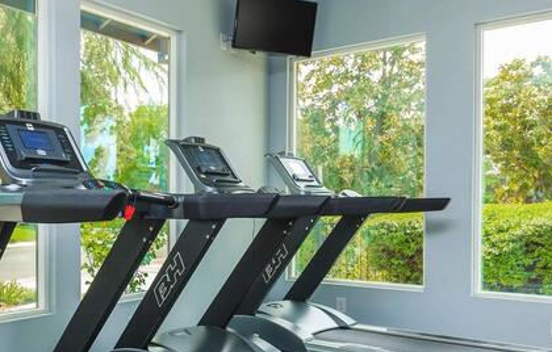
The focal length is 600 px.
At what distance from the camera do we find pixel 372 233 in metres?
5.25

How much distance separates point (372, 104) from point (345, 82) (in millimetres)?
364

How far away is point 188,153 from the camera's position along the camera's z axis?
356cm

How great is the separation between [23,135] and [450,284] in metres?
3.32

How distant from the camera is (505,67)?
454 centimetres

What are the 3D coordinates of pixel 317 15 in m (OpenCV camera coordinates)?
(0.39, -1.50, 5.46)

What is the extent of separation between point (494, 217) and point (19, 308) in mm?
3403

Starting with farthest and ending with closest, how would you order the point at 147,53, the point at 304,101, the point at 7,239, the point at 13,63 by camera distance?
1. the point at 304,101
2. the point at 147,53
3. the point at 13,63
4. the point at 7,239

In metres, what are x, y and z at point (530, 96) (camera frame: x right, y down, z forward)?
(1.94, -0.60, 4.44)

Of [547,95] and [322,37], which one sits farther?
[322,37]

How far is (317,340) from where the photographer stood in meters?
4.09

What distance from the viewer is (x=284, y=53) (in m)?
5.24

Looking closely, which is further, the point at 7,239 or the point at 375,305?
the point at 375,305

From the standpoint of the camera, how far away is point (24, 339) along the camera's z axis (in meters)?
3.75

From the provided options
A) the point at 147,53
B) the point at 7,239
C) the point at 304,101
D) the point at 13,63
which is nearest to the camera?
the point at 7,239

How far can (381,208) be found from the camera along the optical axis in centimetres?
386

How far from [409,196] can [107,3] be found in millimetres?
2819

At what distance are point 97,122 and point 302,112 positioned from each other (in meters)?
2.06

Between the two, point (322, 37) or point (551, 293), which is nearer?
point (551, 293)

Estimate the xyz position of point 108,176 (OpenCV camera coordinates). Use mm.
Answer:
(-1222, 2, 4428)

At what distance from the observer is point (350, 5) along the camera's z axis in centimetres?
526

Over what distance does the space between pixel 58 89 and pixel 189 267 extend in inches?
65.0

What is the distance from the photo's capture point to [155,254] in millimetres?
4839
